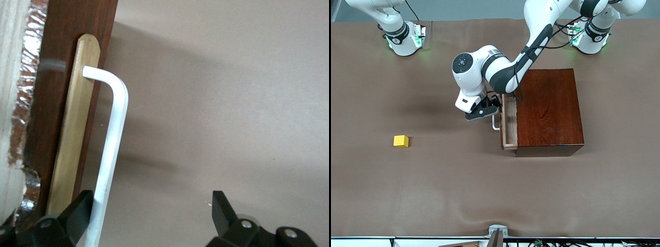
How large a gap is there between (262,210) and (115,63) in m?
0.289

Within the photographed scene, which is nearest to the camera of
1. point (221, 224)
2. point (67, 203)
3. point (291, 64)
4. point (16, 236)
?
point (16, 236)

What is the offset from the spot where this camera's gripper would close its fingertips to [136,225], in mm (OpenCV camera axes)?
(-33, 85, 128)

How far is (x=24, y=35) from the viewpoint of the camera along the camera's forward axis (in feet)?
0.354

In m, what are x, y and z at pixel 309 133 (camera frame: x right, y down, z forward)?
(0.187, 0.010, 0.258)

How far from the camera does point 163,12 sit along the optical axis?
271mm

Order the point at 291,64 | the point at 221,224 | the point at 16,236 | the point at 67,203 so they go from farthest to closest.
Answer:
the point at 291,64, the point at 67,203, the point at 221,224, the point at 16,236

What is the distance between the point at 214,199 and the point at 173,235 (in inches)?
7.23

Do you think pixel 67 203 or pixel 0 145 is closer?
pixel 0 145

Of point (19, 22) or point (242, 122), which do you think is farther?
point (242, 122)

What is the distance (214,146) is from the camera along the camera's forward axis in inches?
10.76

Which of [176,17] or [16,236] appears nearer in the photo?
[16,236]

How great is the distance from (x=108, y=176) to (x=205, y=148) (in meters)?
0.168

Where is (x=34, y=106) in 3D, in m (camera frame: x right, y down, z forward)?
(-0.074, -0.011, 0.111)

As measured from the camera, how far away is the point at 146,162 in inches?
11.28

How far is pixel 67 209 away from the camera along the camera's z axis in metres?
0.125

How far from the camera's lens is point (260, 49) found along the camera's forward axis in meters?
0.260

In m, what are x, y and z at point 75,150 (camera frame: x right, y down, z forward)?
(-0.067, 0.019, 0.145)

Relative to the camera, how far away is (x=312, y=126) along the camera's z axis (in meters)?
0.257

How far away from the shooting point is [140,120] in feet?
0.933

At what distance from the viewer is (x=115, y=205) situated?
11.62 inches

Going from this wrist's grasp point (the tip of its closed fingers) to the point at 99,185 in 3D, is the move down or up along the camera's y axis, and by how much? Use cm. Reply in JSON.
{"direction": "up", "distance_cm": 2.1}

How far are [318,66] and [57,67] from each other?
0.296 metres

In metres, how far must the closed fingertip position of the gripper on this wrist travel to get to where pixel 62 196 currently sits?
0.069

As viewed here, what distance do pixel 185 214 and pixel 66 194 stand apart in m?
0.187

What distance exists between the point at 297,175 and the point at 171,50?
0.238m

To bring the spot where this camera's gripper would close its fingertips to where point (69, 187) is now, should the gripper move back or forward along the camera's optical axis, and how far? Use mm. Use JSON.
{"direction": "back", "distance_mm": 18}
